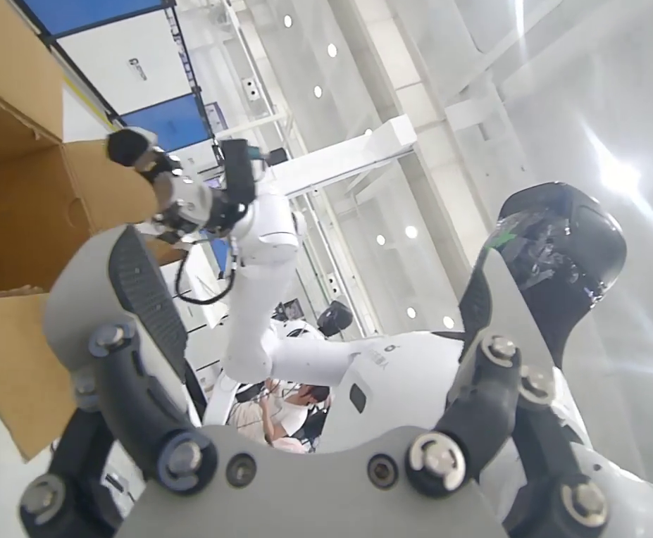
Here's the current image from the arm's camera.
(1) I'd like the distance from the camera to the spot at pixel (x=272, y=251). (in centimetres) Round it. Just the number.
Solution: 50
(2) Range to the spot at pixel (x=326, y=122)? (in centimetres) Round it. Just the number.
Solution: 657
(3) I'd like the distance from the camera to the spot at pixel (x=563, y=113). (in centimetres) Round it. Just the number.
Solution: 392
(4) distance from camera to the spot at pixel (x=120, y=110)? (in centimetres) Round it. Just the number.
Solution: 359
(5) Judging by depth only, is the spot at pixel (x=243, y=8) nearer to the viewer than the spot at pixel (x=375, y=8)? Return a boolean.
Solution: false
